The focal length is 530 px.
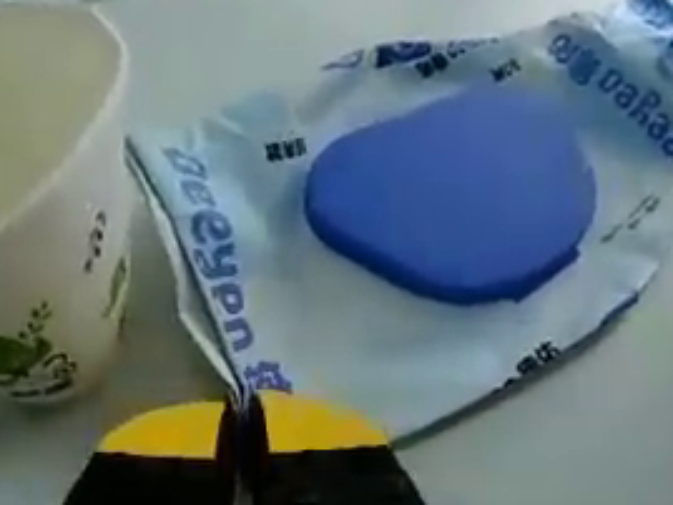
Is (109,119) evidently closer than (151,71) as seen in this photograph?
Yes

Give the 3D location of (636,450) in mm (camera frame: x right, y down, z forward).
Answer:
(93, 63, 136)

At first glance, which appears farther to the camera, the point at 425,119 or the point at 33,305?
the point at 425,119

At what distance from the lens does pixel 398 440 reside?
0.13 metres

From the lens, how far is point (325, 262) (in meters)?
0.15

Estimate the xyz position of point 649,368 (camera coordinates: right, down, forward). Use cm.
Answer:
(10.4, 4.2, 15.1)

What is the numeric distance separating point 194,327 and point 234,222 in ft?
0.11

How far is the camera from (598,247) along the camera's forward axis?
0.538ft

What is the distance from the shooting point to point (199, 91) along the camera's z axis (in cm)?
18.7

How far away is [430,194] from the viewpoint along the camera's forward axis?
16.1 cm

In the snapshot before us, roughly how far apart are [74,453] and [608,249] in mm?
170

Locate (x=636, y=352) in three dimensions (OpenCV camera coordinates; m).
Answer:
(0.100, 0.036, 0.154)

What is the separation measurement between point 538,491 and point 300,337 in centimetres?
8.0

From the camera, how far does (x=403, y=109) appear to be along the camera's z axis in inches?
7.27

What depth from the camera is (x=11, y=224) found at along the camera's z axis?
5.9cm

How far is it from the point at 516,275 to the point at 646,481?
8.0 cm

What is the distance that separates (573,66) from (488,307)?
127 millimetres

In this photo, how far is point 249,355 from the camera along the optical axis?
5.23 inches

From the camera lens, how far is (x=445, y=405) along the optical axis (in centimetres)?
13.2

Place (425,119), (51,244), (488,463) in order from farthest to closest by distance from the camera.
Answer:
(425,119), (488,463), (51,244)

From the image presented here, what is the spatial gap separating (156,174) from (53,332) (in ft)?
0.22

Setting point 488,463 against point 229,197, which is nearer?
point 488,463

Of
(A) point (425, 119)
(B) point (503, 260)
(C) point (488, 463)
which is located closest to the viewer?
(C) point (488, 463)
